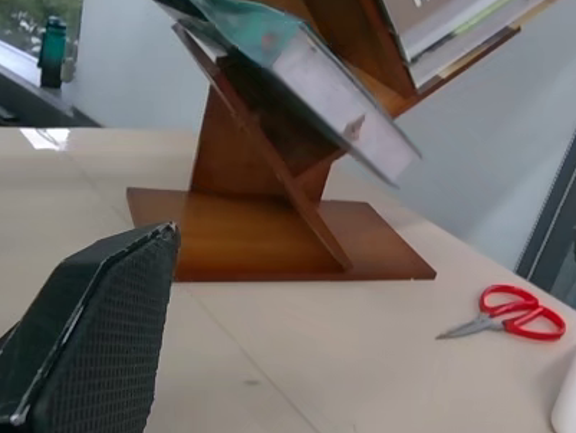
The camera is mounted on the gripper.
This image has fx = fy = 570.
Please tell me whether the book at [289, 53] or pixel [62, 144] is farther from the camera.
pixel [62, 144]
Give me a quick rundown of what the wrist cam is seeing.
A pale tabletop with a brown wooden stand holding books at an angle, and red-handled scissors lying off to the right. A black textured gripper part fills the lower left, and a white object is cut off at the lower right edge. There's a teal bottle in the background at the upper left.
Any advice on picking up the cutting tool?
Keep it closed and grip it by the handles, away from the sharp tips.
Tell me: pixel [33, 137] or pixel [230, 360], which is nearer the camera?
pixel [230, 360]
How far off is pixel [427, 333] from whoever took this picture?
19.9 inches
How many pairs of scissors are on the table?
Just one
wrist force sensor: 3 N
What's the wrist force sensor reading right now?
The wrist force sensor reads 3 N.
